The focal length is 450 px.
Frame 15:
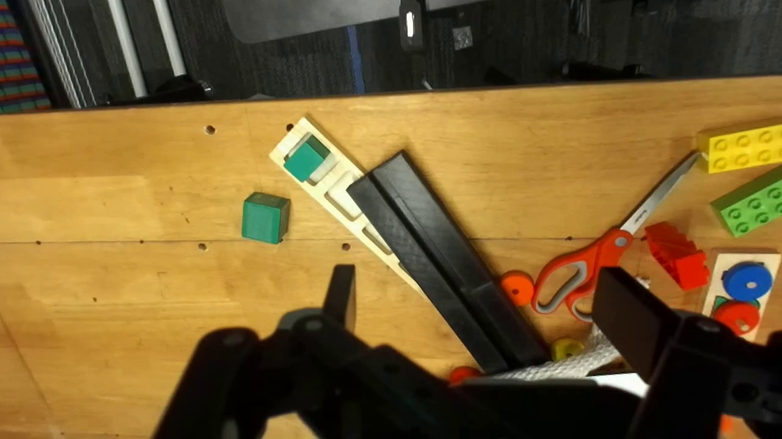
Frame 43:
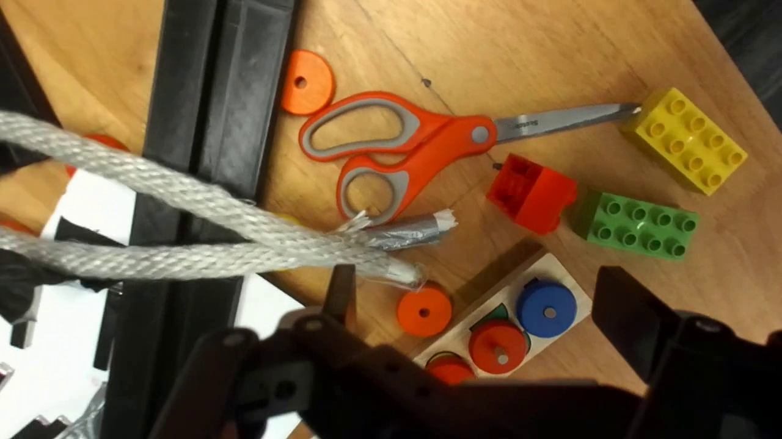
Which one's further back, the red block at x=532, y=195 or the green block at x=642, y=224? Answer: The green block
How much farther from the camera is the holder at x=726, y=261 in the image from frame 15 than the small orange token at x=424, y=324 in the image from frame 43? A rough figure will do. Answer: 12 cm
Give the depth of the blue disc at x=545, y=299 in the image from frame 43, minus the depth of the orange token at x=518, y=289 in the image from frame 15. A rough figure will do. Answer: -17 cm
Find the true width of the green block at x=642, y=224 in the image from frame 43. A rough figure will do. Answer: 3 cm
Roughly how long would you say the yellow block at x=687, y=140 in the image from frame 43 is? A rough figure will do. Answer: 6 cm
